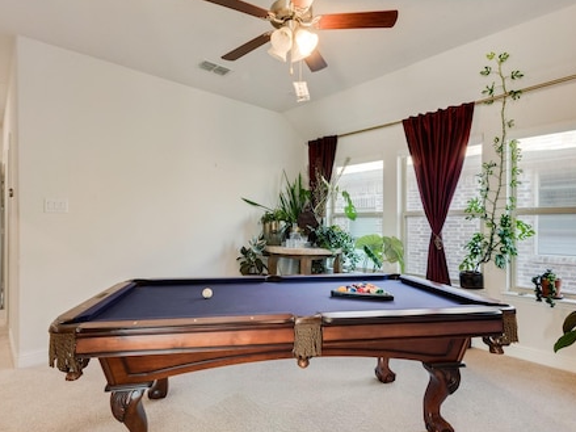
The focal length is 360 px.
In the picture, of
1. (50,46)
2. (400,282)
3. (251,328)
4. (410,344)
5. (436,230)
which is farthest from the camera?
(436,230)

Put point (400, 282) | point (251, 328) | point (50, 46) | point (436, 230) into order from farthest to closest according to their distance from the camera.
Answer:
point (436, 230)
point (50, 46)
point (400, 282)
point (251, 328)

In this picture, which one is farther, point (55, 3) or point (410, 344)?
point (55, 3)

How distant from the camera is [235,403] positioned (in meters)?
2.28

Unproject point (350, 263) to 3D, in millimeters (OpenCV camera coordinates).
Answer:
(779, 595, 4518)

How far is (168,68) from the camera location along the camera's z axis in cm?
358

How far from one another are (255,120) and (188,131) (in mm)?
1044

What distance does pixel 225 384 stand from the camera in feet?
8.38

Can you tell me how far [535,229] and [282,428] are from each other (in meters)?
2.81

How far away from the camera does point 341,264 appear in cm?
440

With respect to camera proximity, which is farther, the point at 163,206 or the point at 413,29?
the point at 163,206

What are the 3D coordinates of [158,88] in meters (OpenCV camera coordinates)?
(-1.38, -1.34, 3.77)

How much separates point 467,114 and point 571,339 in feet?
6.92

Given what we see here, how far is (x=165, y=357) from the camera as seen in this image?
154 cm

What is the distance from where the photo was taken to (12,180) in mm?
3201

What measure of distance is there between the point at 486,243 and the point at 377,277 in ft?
4.63

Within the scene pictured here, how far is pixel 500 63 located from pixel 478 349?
102 inches

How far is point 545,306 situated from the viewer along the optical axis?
310 centimetres

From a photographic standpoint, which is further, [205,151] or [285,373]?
[205,151]

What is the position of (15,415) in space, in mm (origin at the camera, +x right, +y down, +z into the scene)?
(-1648, 1204, 2107)

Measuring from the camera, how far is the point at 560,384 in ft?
8.77

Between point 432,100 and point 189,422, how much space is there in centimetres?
357

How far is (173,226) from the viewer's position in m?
3.91
